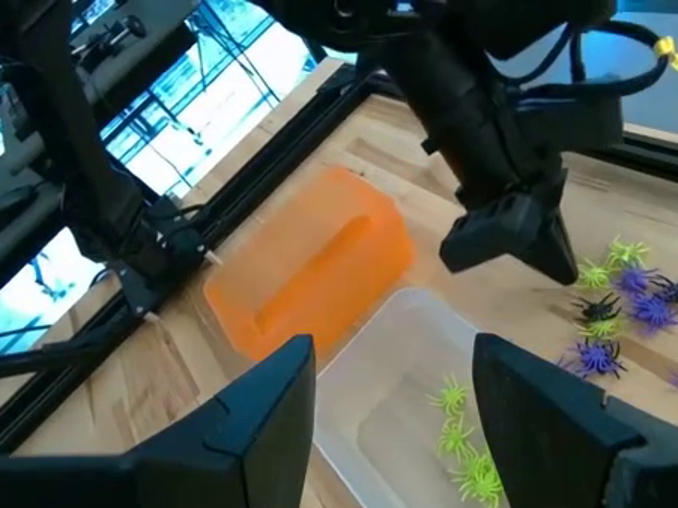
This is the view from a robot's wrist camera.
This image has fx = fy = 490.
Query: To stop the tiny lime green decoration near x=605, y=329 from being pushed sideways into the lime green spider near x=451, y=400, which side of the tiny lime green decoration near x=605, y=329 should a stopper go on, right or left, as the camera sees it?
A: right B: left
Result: B
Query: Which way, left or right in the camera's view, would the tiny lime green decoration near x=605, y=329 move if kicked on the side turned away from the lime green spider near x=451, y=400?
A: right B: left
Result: B
